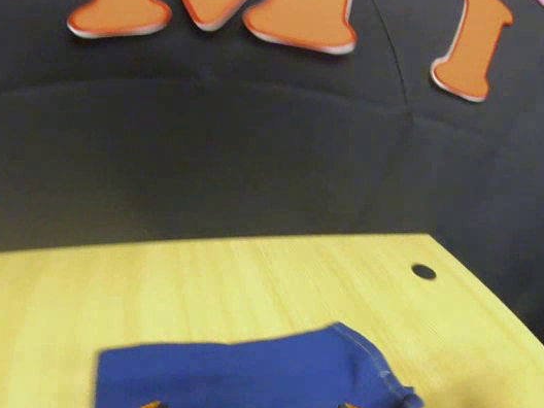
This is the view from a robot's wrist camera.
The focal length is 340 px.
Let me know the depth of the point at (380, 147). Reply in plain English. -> The camera is 50.7 cm from the point at (380, 147).
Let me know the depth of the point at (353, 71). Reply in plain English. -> The camera is 41.7 cm from the point at (353, 71).
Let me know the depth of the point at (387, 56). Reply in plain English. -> The camera is 40.5 cm from the point at (387, 56).
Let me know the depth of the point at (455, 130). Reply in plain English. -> The camera is 50.9 cm from the point at (455, 130).
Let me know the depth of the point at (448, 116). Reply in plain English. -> The camera is 48.9 cm from the point at (448, 116).
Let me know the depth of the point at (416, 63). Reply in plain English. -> The camera is 41.7 cm from the point at (416, 63).
